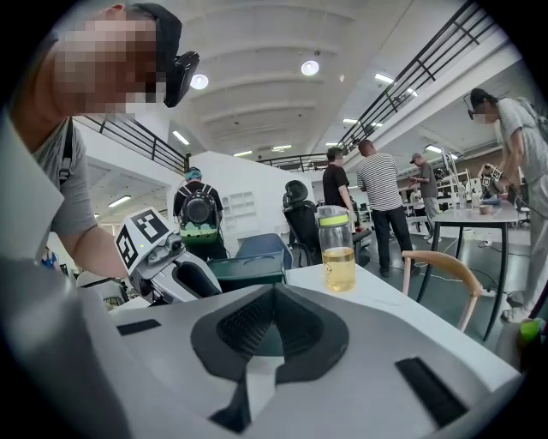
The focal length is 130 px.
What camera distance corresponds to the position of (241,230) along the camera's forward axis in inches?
149.96

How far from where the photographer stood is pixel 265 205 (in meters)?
3.867

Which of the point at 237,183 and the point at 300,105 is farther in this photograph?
the point at 300,105

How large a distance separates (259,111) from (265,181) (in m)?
4.142

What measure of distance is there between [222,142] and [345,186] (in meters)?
7.638

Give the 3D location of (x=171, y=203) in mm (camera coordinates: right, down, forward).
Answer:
(-2772, -452, 2936)

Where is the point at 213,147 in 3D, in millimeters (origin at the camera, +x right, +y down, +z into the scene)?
(-3417, -4116, 6303)

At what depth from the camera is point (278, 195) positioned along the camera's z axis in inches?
153.65

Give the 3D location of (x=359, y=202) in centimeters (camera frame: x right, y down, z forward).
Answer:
(566.7, -117.9, 772.7)

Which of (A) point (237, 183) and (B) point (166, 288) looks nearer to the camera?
(B) point (166, 288)

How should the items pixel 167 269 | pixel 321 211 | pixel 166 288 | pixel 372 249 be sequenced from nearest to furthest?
pixel 166 288
pixel 167 269
pixel 321 211
pixel 372 249

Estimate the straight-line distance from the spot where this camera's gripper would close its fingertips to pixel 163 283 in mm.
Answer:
150

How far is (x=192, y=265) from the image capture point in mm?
203

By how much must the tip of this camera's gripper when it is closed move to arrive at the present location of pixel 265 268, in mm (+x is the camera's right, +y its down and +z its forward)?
(-12, 53, 167)

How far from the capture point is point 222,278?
25.4 cm

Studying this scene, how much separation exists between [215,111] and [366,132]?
6.135 m

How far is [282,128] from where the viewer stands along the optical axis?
6319 mm

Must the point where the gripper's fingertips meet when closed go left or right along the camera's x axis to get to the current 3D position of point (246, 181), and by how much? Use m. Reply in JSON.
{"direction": "left", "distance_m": 0.868}

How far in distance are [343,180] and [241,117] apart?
6.253 meters

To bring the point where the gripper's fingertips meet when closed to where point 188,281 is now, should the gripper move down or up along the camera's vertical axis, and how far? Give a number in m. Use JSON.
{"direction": "down", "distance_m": 0.060}

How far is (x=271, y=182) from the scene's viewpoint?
3879 mm

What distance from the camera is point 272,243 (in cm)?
99.1

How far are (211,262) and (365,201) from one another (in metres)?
9.835

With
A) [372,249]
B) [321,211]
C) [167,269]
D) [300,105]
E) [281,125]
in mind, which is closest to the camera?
[167,269]

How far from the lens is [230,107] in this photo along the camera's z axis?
4503mm

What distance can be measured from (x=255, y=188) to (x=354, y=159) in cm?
350.3

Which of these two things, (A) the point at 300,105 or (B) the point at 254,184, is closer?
(B) the point at 254,184
